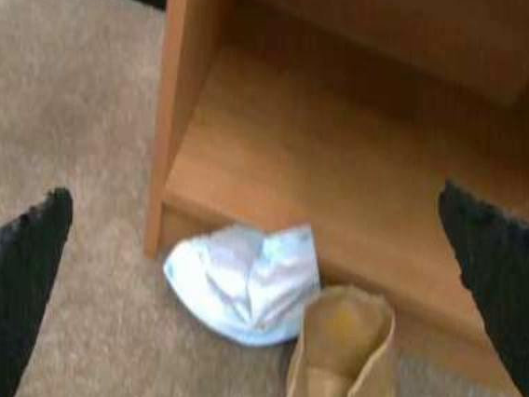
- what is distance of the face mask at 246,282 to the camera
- Approximately 39.1cm.
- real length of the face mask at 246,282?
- I'd guess 12.9cm.
